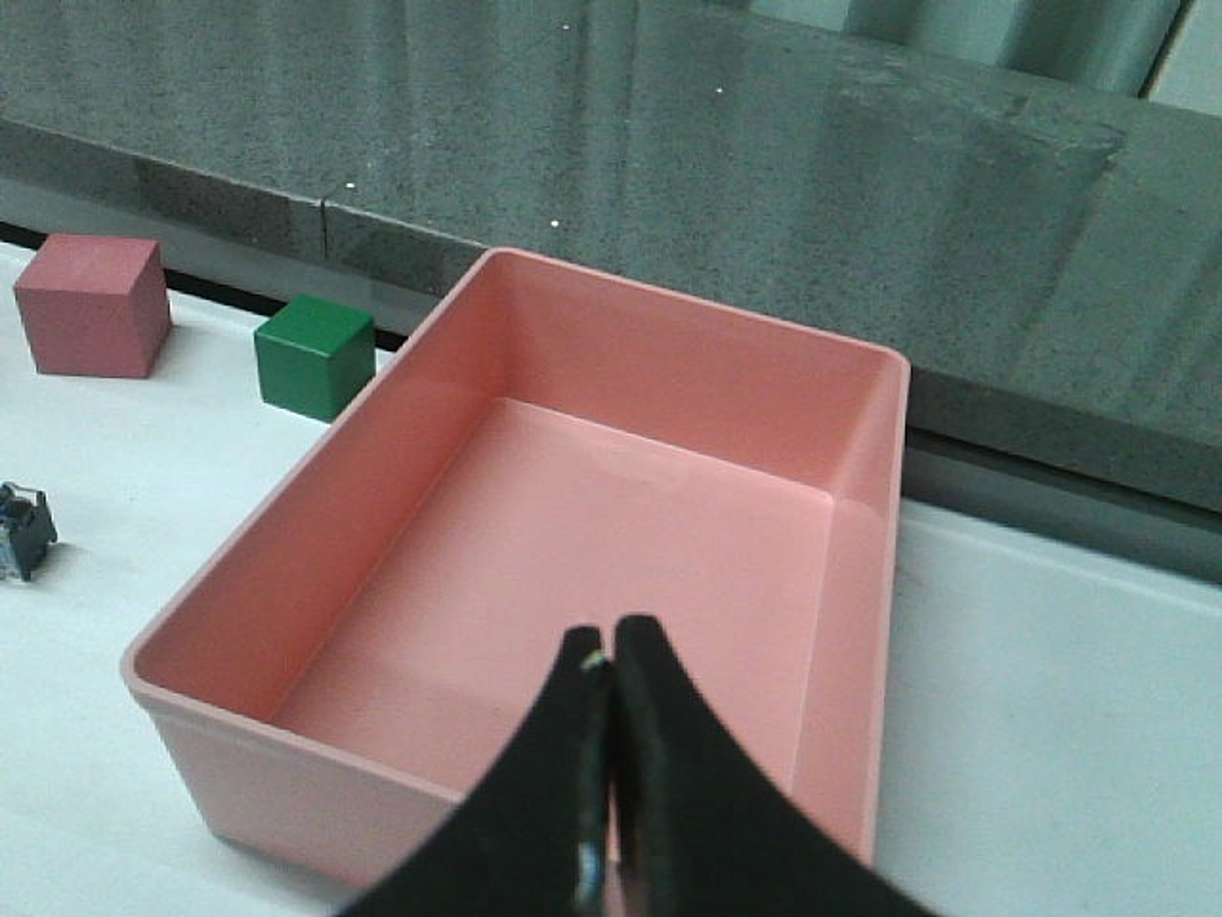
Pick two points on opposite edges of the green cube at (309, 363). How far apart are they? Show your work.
Real size ≈ 6.7 cm
Edge pixels: (295, 412), (329, 302)
Size in the image = √((329 − 295)² + (412 − 302)²) = 115 px
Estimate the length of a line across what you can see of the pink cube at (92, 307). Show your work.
Real size ≈ 8.0 cm
Edge pixels: (92, 237), (92, 375)
Size in the image = 375 − 237 = 138 px
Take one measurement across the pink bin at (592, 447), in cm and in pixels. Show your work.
Real size ≈ 25.1 cm
Edge pixels: (221, 551), (889, 601)
Size in the image = √((889 − 221)² + (601 − 551)²) = 670 px
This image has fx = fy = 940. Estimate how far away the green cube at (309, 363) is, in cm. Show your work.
Distance = focal length × real size ÷ size in the image = 940 × 6.7 ÷ 115 = 54.8 cm
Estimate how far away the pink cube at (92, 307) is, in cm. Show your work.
Distance = focal length × real size ÷ size in the image = 940 × 8.0 ÷ 138 = 54.5 cm
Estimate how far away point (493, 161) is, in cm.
63.6
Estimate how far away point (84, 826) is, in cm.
35.7
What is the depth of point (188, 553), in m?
0.465
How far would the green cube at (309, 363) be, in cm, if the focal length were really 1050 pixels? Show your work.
Distance = focal length × real size ÷ size in the image = 1050 × 6.7 ÷ 115 = 61.2 cm
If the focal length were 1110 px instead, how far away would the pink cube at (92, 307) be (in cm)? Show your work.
Distance = focal length × real size ÷ size in the image = 1110 × 8.0 ÷ 138 = 64.3 cm
